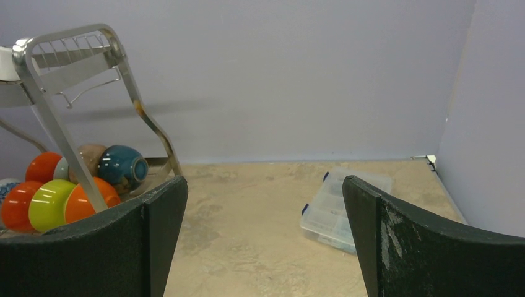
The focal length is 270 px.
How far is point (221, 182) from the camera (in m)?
0.726
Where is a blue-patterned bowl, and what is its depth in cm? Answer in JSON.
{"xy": [122, 165], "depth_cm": 61.2}
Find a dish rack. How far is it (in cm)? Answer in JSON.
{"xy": [59, 58], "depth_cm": 57.5}
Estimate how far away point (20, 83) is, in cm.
34.1
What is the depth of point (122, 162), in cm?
61.3
